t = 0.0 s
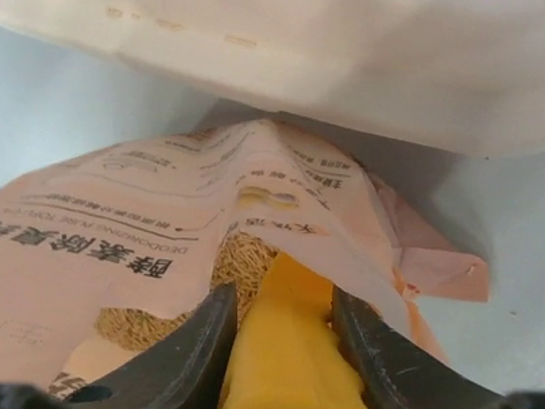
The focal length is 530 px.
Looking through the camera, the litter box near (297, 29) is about 21 centimetres away.
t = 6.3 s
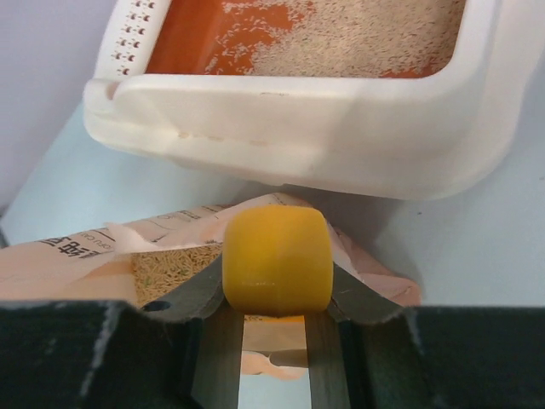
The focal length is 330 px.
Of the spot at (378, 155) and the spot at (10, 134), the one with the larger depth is the spot at (10, 134).
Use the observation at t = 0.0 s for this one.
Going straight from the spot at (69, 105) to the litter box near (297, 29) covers 27 centimetres.
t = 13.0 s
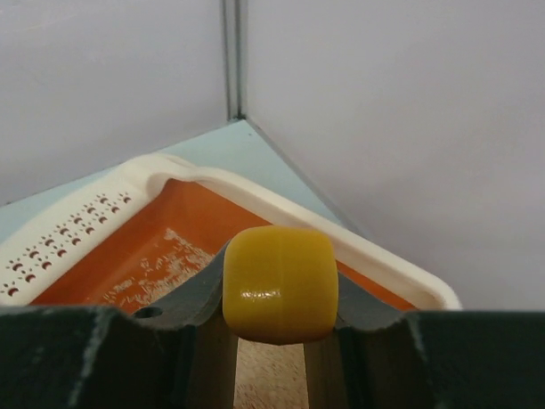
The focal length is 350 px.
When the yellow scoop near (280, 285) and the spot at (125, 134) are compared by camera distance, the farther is the spot at (125, 134).
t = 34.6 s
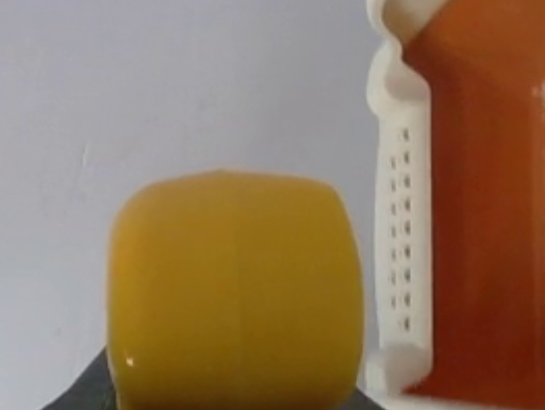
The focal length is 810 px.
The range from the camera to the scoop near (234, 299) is 8 centimetres.
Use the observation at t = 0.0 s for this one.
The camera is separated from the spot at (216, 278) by 16 centimetres.
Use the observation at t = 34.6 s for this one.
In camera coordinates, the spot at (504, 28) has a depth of 52 centimetres.
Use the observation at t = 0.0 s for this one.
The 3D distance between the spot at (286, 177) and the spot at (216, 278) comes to 4 centimetres.
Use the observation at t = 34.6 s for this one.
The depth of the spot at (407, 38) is 52 centimetres.
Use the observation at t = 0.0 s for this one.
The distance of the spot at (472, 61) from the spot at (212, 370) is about 14 centimetres.
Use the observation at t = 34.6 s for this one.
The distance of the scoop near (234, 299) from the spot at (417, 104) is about 49 centimetres.
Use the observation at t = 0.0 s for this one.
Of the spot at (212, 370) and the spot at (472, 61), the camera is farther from the spot at (472, 61).
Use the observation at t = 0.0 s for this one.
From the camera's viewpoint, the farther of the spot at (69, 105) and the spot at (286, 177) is the spot at (69, 105).
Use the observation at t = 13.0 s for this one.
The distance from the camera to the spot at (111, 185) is 37 centimetres.
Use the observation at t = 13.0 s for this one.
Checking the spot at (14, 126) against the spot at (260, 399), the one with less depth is the spot at (260, 399).
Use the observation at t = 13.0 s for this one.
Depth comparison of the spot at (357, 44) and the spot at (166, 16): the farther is the spot at (166, 16).
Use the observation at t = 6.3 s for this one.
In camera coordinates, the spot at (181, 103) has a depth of 23 centimetres.
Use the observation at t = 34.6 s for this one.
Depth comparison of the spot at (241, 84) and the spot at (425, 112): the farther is the spot at (241, 84).
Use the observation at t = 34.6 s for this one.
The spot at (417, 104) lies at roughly 55 centimetres from the camera.
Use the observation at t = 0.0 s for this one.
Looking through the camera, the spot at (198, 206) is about 20 centimetres away.
